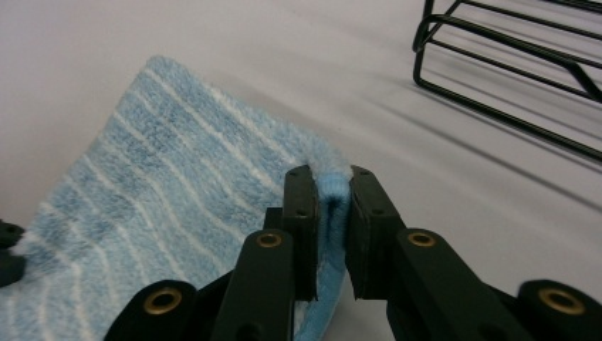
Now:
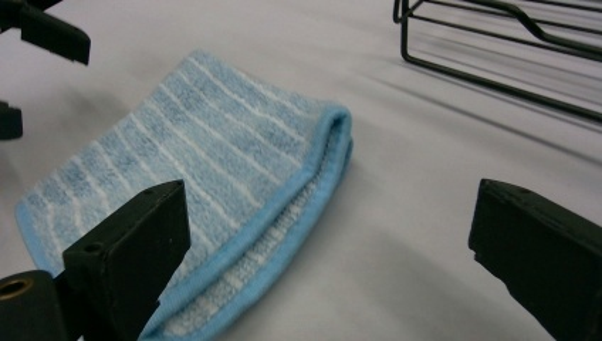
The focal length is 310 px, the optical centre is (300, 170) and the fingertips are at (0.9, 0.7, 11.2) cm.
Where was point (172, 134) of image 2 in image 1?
[147, 185]
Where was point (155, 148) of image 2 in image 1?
[130, 206]
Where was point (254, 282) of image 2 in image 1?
out of view
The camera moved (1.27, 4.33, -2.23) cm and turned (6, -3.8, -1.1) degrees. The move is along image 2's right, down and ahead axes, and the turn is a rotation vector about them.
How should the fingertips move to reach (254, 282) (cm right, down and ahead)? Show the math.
Match in image 1: out of view, so can't triangulate
Depth by eye: about 13.5 cm
Right of the camera = (x - centre x) * depth / focal length = (254 - 300) * 13.5 / 310 = -2.0 cm
Down from the camera = (y - centre y) * depth / focal length = (282 - 170) * 13.5 / 310 = 4.9 cm
Offset = (right, down, depth) - fingertips = (-2.0, 4.9, 13.5) - (0.9, 0.7, 11.2) = (-2.9, 4.2, 2.3) cm
Would closing now pinch that exact spot? no
